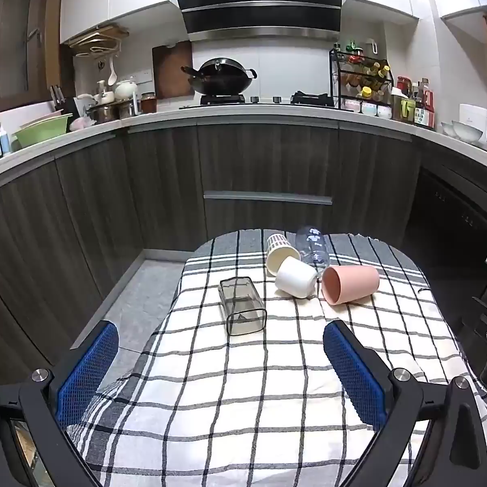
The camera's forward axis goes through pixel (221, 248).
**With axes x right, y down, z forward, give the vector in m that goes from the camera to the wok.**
(0.005, -0.798, 0.934)

